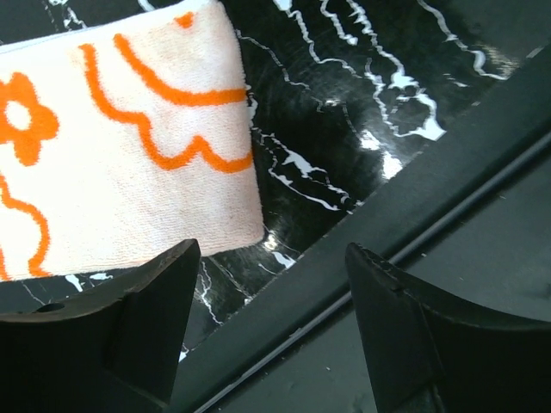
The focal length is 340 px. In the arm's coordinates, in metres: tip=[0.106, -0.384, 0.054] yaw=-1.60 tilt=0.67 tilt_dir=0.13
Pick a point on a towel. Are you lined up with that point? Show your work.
Towel: pixel (126, 155)
Spot straight below the gripper: (283, 227)
Offset right in the image ≈ -0.084 m
Offset up in the image ≈ 0.040 m
Image right, in the arm's axes = (cos(yaw), sin(yaw)) = (cos(-1.60), sin(-1.60)) = (-0.029, -1.000)
Image up, in the arm's axes = (-sin(yaw), cos(yaw)) = (1.000, -0.029)
Move = offset right × image right + offset up × image up = -0.084 × (-0.029, -1.000) + 0.040 × (1.000, -0.029) = (0.042, 0.083) m
Target = tip + move = (0.106, -0.384) + (0.042, 0.083) = (0.148, -0.301) m
Distance to move = √(0.042² + 0.083²) = 0.093 m
Lined up (within 0.02 m)? 0.093 ≥ 0.02, so no
